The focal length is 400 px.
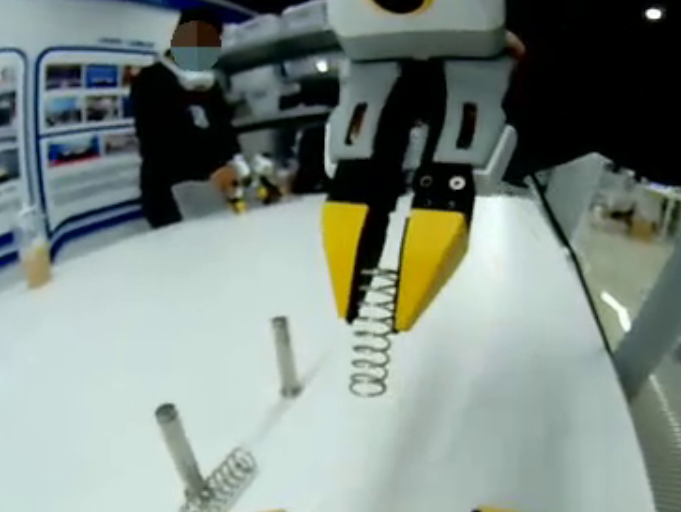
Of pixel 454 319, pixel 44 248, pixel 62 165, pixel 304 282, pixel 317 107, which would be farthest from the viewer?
pixel 317 107

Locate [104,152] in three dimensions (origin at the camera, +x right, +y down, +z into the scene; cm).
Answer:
(-144.4, -69.0, 208.8)

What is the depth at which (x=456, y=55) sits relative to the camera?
0.529 ft

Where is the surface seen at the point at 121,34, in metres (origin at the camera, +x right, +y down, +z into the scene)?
(-1.430, -1.505, 2.019)

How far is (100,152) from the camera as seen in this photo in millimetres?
2058

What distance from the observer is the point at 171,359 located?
1.098 ft

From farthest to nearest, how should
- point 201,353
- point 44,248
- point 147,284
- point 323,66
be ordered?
point 323,66, point 44,248, point 147,284, point 201,353

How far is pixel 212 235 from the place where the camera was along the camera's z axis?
0.949 meters

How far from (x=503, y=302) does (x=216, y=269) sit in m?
0.441

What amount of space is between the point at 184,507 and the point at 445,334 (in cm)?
26.3

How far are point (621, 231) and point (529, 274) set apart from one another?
4558mm

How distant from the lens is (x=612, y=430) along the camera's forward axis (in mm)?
194

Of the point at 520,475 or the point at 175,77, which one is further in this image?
the point at 175,77

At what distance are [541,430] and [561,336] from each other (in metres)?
0.152

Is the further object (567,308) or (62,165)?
(62,165)

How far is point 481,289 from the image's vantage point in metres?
0.460

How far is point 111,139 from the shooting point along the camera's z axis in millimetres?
2125

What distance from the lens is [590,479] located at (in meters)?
0.160

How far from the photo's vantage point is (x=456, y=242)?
143mm

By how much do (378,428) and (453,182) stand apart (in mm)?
159

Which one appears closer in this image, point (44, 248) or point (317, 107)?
point (44, 248)

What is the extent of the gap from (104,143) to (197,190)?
4.241 feet

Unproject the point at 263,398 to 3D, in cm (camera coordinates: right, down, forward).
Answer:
(-5.6, 10.0, 26.8)
